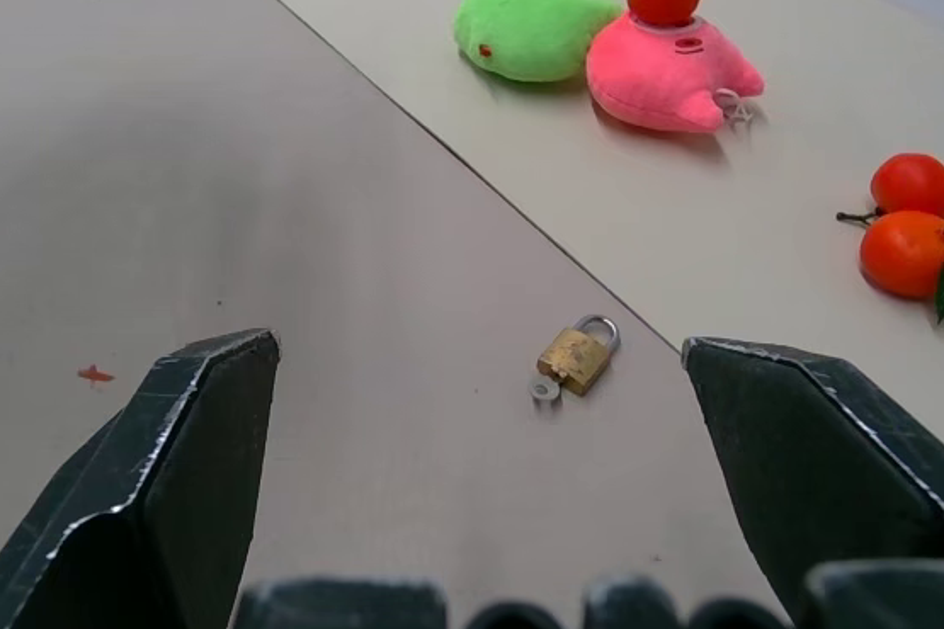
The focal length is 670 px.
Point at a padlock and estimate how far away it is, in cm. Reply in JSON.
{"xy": [577, 357], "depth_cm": 27.9}
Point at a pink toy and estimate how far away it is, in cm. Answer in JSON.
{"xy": [672, 79], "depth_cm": 36.3}
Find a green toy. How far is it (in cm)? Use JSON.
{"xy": [524, 28], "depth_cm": 39.3}
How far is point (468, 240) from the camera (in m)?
0.334
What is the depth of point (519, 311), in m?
0.304
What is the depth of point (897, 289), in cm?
31.1
